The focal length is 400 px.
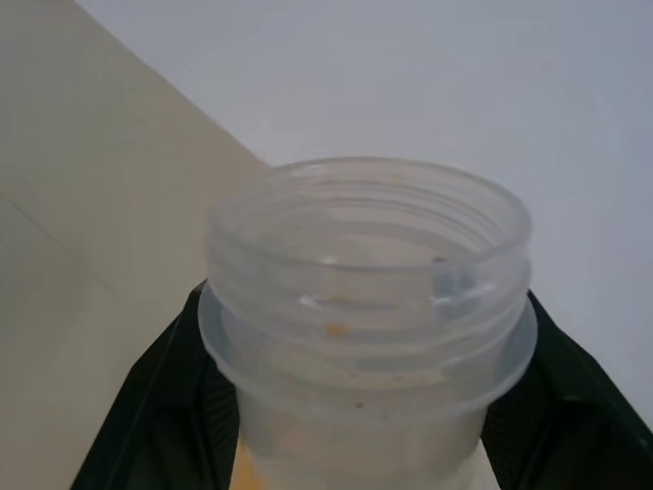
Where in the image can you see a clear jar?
(367, 265)

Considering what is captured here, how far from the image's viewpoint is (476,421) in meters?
0.065

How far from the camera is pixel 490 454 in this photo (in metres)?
0.066

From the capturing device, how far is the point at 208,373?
0.062 m

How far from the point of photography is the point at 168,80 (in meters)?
0.570

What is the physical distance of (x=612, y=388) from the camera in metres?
0.073

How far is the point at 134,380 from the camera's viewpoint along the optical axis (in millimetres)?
74
